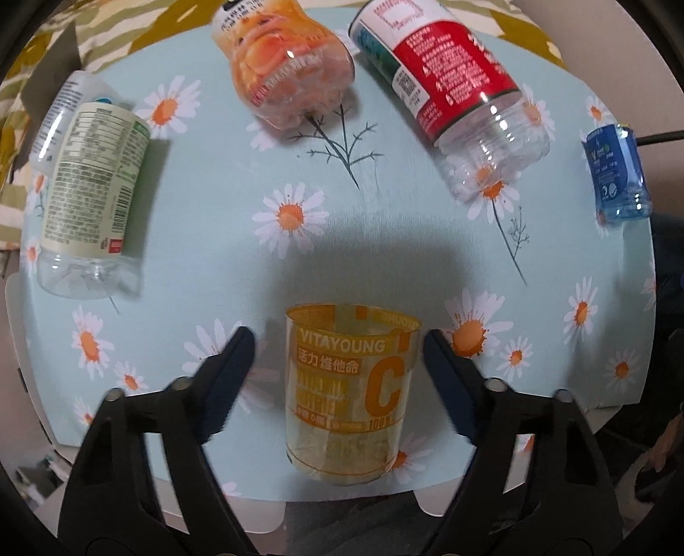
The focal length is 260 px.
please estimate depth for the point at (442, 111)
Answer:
105 mm
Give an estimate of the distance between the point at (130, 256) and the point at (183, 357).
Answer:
76 mm
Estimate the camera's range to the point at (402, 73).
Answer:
108 mm
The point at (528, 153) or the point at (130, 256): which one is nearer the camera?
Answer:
The point at (528, 153)
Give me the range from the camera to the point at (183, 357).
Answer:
138 mm
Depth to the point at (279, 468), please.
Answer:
141 mm
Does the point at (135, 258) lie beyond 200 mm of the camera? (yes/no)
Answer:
No
